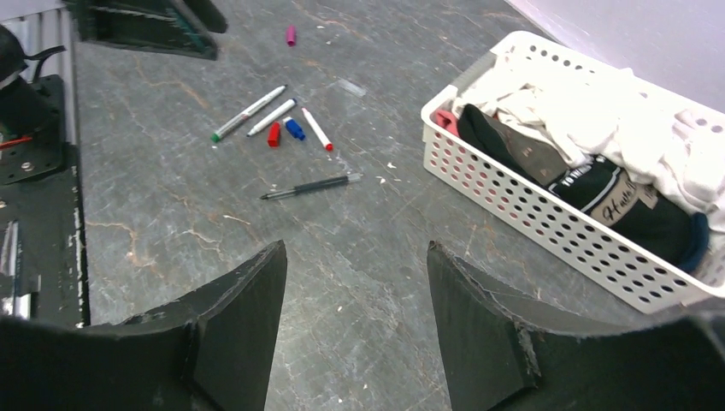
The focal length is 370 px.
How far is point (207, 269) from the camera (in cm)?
38.2
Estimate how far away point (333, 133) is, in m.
0.481
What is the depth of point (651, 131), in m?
0.343
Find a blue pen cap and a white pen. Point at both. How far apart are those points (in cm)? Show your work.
Blue pen cap: pixel (293, 128), depth ≈ 47.2 cm
White pen: pixel (265, 100), depth ≈ 50.9 cm
Gap across the image ≈ 6.5 cm
Depth gap = 50.9 − 47.2 = 3.7 cm
Straight-line distance = √(gap across the image² + depth gap²) = √(6.5² + 3.7²) = 7.5 cm
